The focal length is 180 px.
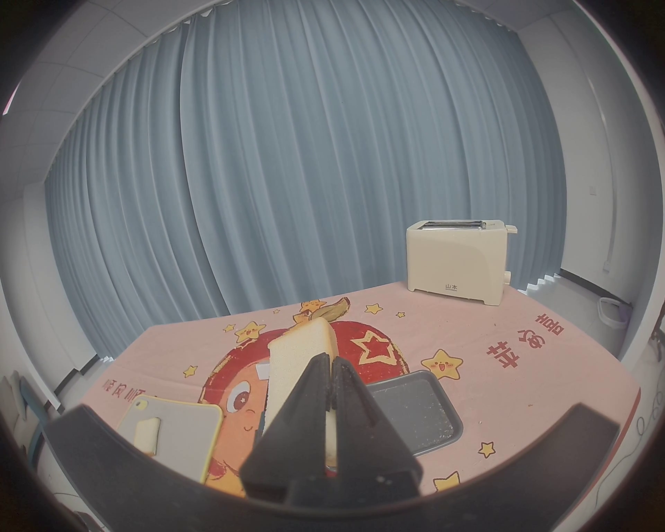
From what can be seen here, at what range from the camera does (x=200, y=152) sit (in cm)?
73.7

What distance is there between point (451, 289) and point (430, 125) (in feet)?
3.244

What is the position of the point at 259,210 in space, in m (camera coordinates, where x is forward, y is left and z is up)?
(0.876, 0.381, 0.294)

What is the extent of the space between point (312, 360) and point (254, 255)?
3.202ft

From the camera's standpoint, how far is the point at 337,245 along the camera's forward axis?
3.168 ft

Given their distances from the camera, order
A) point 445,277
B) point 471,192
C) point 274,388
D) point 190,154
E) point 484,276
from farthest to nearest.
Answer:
point 471,192
point 190,154
point 445,277
point 484,276
point 274,388

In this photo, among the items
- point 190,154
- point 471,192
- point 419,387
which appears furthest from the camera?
point 471,192

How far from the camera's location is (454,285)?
350 millimetres

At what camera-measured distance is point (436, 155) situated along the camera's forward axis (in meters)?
0.837

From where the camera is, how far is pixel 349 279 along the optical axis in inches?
40.56

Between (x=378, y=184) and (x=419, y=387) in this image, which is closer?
(x=419, y=387)

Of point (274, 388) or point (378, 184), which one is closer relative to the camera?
point (274, 388)

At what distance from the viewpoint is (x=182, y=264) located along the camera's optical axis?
917 millimetres

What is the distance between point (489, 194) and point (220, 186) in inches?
64.57

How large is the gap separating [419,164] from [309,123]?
62.4cm

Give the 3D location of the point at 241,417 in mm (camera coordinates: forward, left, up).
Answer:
(199, 134, -223)

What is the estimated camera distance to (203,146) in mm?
733

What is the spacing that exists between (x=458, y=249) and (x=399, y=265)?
2.368 ft

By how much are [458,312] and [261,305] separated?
986 mm

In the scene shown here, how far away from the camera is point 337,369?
7.7cm

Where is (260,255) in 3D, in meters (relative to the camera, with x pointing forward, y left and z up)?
(0.973, 0.405, 0.060)

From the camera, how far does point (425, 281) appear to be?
0.400m

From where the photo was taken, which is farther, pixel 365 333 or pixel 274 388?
pixel 365 333
